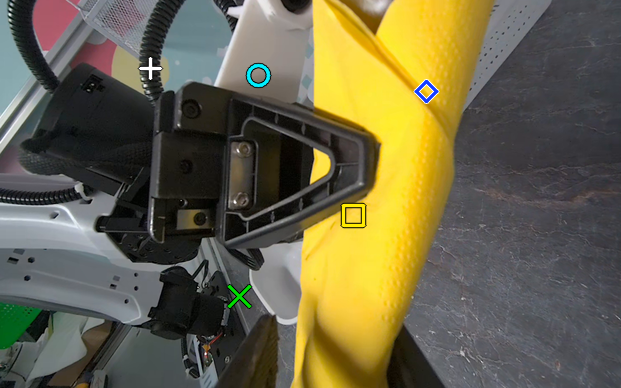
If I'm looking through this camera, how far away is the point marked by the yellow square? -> 8.6 cm
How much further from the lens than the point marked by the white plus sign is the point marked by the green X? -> 40.3 cm
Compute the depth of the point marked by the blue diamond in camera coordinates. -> 6.5 cm
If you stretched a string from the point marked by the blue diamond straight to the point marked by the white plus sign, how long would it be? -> 15.5 cm
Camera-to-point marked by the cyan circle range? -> 14.9 cm
